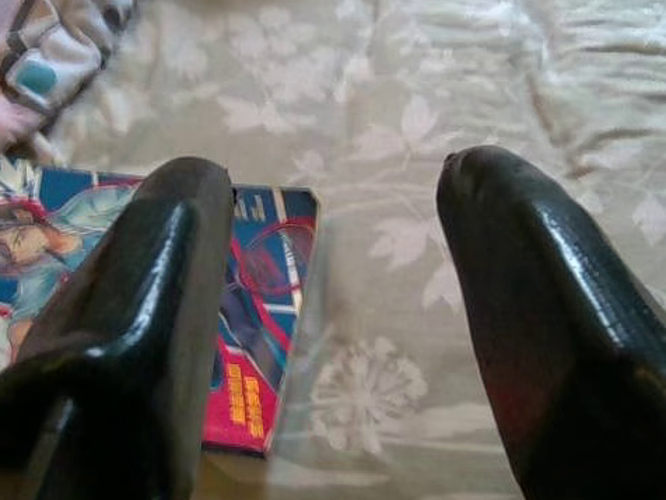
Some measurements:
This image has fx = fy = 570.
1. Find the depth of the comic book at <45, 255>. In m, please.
around 0.32 m
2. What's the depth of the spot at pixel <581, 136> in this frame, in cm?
around 39 cm
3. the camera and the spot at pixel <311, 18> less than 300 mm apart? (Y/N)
N
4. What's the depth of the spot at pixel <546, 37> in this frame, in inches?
around 18 in
